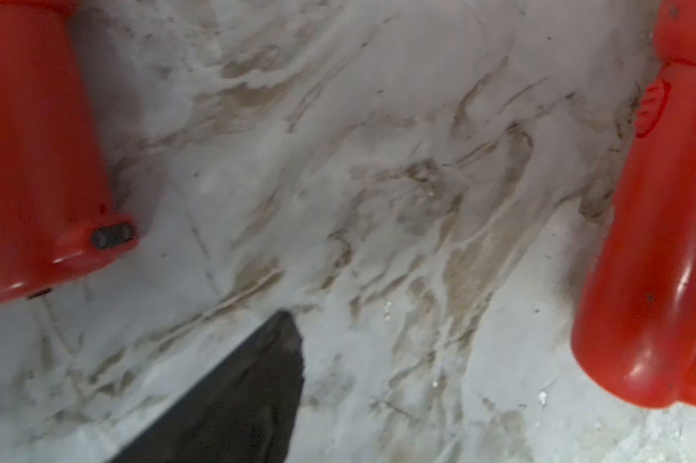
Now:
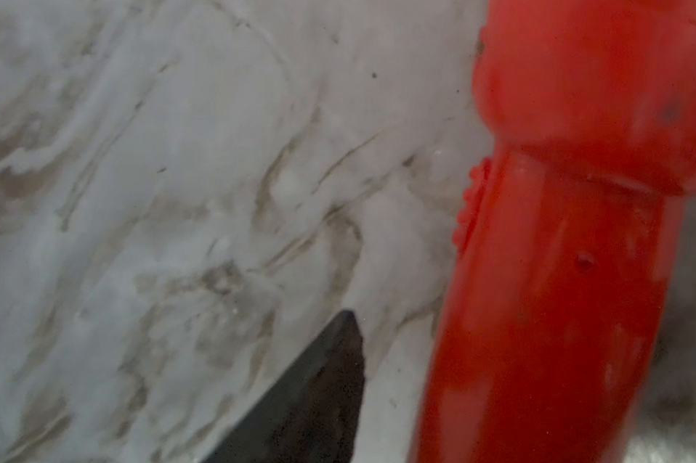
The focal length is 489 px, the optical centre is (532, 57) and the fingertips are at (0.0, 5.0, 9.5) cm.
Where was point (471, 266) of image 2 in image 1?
[658, 133]
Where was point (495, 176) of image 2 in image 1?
[671, 81]
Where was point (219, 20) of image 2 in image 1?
out of view
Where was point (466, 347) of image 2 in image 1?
[657, 176]
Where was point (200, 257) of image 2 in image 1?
[406, 154]
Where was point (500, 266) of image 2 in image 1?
[676, 128]
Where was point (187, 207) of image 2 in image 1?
[397, 119]
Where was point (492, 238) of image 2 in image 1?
[669, 115]
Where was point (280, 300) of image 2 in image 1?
[467, 186]
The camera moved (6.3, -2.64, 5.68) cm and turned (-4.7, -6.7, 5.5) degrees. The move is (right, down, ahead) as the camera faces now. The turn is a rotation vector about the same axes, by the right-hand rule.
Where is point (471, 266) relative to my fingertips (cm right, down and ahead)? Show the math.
Match in image 1: (658, 133)
Lens distortion: small
Without the rotation = (658, 133) rotated by (4.7, 6.7, -5.5) degrees = (725, 79)
Parallax in x = 725 - 471 = 254 px
Pixels from centre = 725 - 532 = 193 px
Depth = (focal length * move right - pixels from centre * move ahead) / parallax = (489 * 6.3 - 193 * 5.68) / 254 = (3080.7 - 1096.24) / 254 = 1984.46 / 254 = 7.8 cm
Right of the camera: about -1.0 cm
Down from the camera: about 3.1 cm
From the fingertips = (right, down, depth) - fingertips = (-1.0, 3.1, 7.8) - (0.0, 5.0, 9.5) = (-1.0, -1.9, -1.7) cm
Between the fingers? no
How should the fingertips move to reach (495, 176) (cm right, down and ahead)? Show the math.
Match in image 1: (671, 81)
Lens distortion: small
Without the rotation = (671, 81) rotated by (4.7, 6.7, -5.5) degrees = (735, 24)
Parallax in x = 735 - 495 = 240 px
Pixels from centre = 735 - 532 = 203 px
Depth = (focal length * move right - pixels from centre * move ahead) / parallax = (489 * 6.3 - 203 * 5.68) / 240 = (3080.7 - 1153.04) / 240 = 1927.66 / 240 = 8.0 cm
Right of the camera: about -0.6 cm
Down from the camera: about 1.8 cm
From the fingertips = (right, down, depth) - fingertips = (-0.6, 1.8, 8.0) - (0.0, 5.0, 9.5) = (-0.6, -3.2, -1.5) cm
Between the fingers? no
